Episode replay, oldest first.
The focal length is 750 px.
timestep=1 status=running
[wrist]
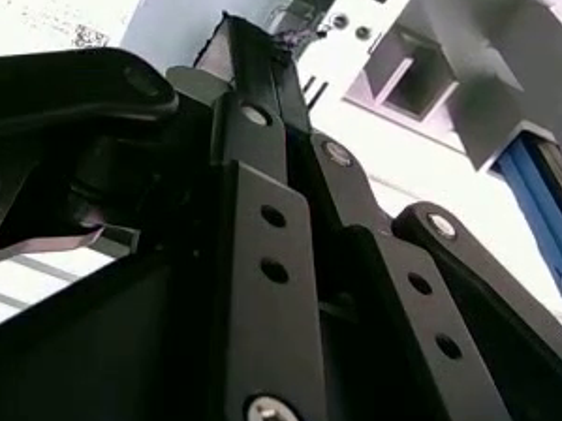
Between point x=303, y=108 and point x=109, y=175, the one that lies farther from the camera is point x=303, y=108.
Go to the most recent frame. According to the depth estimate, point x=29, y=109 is 9.1cm from the camera.
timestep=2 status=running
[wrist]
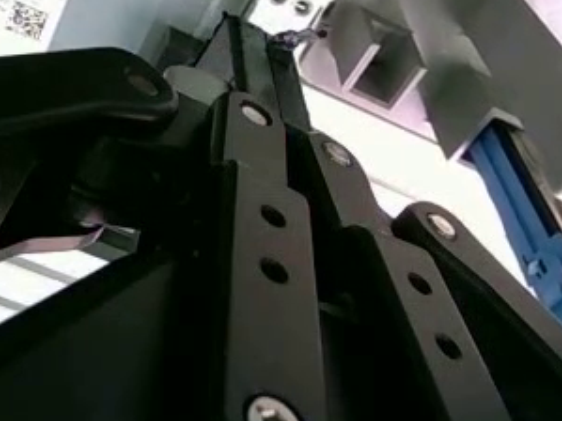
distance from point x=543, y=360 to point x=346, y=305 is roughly 2.6cm
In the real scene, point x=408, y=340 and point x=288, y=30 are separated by 12.1cm, point to point.
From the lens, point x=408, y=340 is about 8.6cm away.
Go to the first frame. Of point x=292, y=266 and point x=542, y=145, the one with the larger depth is point x=542, y=145.
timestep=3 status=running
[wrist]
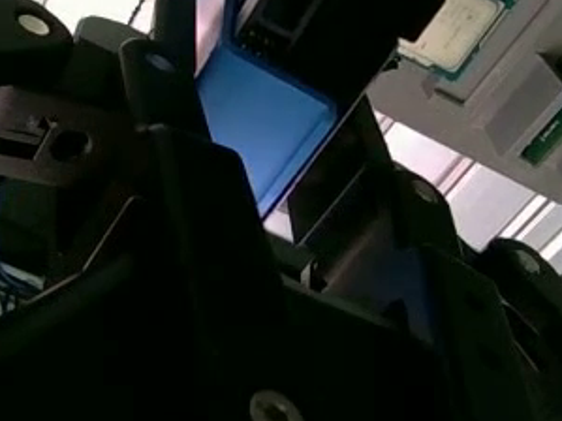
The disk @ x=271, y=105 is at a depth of 11.6cm.
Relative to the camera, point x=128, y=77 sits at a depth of 10.3cm.
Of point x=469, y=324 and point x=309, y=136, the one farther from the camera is point x=309, y=136.
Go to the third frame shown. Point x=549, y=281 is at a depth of 12.1cm.
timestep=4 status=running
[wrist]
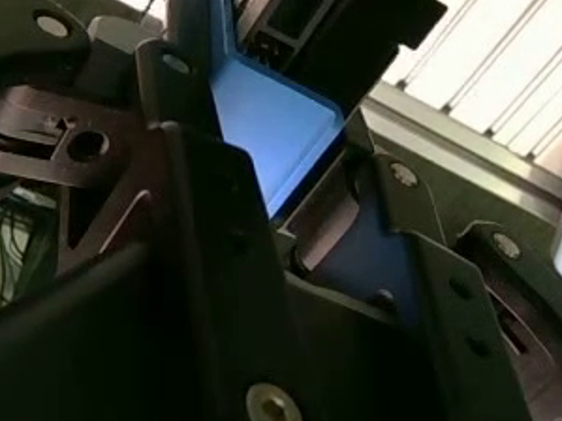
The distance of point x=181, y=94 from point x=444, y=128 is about 46.4cm.
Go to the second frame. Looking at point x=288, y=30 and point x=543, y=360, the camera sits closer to point x=543, y=360.
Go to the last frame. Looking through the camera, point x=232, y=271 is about 8.1cm away.
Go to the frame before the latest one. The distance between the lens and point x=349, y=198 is 12.7cm.
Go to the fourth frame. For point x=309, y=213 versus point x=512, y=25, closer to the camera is point x=309, y=213.
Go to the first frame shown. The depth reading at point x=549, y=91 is 33.3cm.
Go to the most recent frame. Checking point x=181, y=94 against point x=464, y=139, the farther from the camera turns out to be point x=464, y=139.
